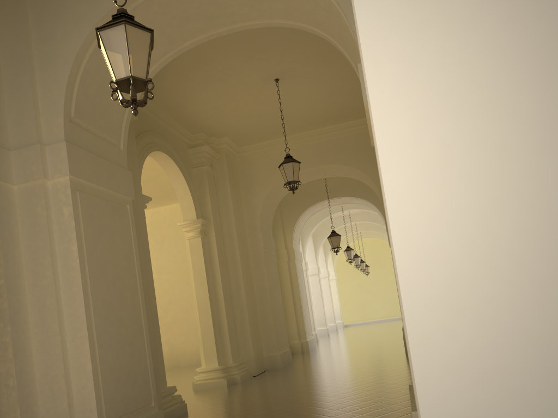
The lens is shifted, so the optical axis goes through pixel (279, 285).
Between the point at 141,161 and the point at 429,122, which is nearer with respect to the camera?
the point at 429,122

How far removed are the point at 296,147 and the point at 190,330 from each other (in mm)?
9007

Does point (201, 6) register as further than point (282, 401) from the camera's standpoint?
No

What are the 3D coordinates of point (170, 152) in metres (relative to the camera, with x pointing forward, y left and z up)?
(11.33, 2.57, 3.15)

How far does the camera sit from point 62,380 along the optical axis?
5.61 m

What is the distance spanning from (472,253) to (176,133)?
12.4 metres

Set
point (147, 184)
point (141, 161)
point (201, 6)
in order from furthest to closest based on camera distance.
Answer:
1. point (147, 184)
2. point (141, 161)
3. point (201, 6)

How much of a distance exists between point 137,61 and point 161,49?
340cm

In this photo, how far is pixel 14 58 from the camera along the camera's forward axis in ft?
19.3

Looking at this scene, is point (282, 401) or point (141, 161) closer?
point (282, 401)

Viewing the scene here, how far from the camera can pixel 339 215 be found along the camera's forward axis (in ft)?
87.6

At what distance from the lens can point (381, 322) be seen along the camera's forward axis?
33758mm

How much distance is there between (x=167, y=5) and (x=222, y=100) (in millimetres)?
5002

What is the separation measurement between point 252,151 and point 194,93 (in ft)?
12.5

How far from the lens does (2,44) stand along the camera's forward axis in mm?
5939

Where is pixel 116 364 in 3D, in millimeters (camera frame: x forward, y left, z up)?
(6109, 2082, -1024)

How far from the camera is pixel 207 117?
462 inches

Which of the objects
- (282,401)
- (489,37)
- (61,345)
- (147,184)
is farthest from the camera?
(147,184)

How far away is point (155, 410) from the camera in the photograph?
269 inches

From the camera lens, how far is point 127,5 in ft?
19.1

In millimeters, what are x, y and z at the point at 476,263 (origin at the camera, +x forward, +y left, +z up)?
(418, -173, 19)

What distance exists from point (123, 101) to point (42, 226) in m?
2.64

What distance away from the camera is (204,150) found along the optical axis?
41.0 feet
